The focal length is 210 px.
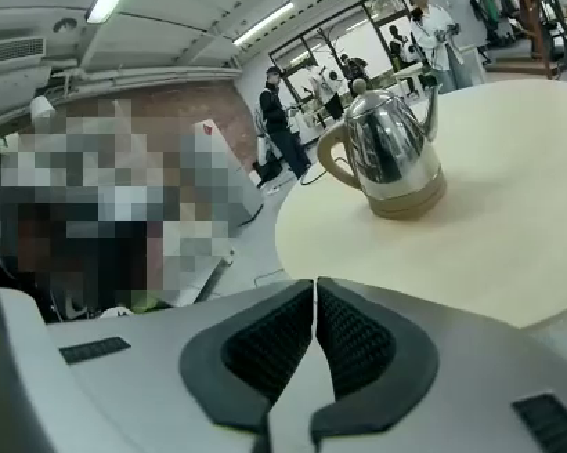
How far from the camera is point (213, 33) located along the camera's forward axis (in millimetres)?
2487

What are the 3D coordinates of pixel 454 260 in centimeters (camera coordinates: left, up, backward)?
(-21.6, -5.5, -22.3)

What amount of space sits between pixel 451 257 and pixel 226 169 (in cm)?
294.8

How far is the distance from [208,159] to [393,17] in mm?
5015

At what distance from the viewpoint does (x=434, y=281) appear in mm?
226

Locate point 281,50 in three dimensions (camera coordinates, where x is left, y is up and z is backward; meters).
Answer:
(0.191, 4.135, -3.901)

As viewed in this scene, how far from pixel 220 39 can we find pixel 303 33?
6.643 feet

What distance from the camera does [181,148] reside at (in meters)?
2.62

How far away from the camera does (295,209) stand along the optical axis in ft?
2.07

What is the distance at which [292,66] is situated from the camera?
13.454ft

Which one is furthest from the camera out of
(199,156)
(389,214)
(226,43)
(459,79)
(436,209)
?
(226,43)

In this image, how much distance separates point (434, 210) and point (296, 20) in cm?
540.4

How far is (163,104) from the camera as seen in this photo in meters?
2.85

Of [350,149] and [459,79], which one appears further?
[459,79]

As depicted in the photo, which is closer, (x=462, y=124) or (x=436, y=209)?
(x=436, y=209)

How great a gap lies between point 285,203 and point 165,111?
10.971 feet

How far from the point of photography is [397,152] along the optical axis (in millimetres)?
289

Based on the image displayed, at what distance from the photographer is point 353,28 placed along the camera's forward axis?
3212 mm

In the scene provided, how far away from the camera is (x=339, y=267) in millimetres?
354

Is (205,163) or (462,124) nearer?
(462,124)

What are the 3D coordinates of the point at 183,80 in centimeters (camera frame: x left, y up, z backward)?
(193.7, 252.0, -311.2)

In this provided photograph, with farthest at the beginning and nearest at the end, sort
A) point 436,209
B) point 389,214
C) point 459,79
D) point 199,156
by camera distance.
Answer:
point 199,156, point 459,79, point 389,214, point 436,209

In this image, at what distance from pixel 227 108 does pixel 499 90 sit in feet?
16.08
